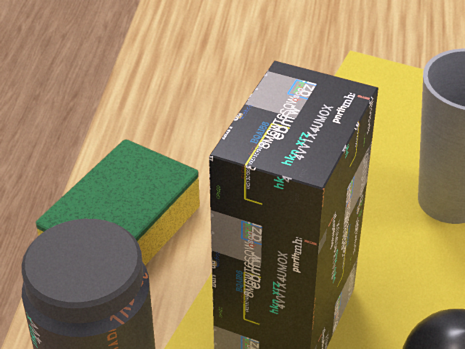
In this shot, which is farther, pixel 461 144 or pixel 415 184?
pixel 415 184

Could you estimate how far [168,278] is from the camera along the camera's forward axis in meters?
0.670

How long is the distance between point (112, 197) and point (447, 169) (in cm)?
22.5

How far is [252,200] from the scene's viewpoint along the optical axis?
51.4cm

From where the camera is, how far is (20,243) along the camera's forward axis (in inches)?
70.34

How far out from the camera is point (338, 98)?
53.9 centimetres

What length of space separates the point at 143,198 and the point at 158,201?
11mm

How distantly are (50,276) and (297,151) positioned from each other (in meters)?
0.137

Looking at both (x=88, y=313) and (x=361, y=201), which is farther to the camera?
(x=361, y=201)

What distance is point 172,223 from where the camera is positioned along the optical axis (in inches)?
27.11

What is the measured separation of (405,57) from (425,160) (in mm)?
190

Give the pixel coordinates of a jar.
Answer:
(87, 289)

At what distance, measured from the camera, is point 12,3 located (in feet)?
7.696

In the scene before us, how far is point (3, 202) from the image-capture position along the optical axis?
1864 mm

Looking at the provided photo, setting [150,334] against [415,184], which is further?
[415,184]

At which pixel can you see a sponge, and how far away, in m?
(132, 196), 0.676 m

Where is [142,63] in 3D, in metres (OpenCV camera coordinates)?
(-0.076, -0.093, 0.845)

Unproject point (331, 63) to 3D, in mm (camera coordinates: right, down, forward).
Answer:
(84, -93, 844)

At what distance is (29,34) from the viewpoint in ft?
7.401
